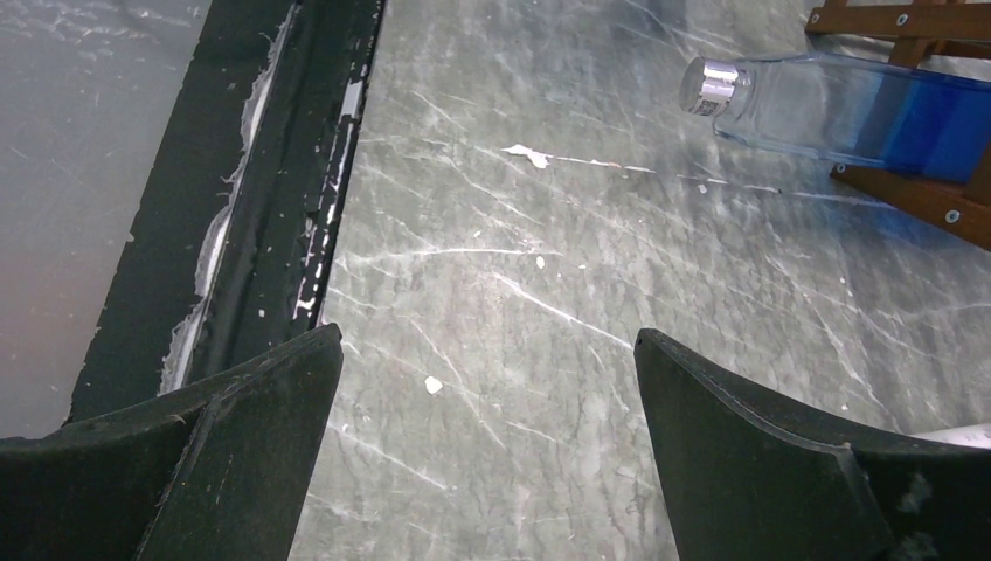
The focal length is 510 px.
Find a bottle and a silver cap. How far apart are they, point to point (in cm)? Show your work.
Bottle: pixel (844, 110), depth ≈ 31.5 cm
Silver cap: pixel (707, 82), depth ≈ 30.8 cm
Difference in the image plane ≈ 9.0 cm
Depth difference = 31.5 − 30.8 = 0.7 cm
Distance = √(difference in the image plane² + depth difference²) = √(9.0² + 0.7²) = 9.0 cm
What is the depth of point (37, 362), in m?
0.27
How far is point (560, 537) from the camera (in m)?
0.28
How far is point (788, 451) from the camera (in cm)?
6.7
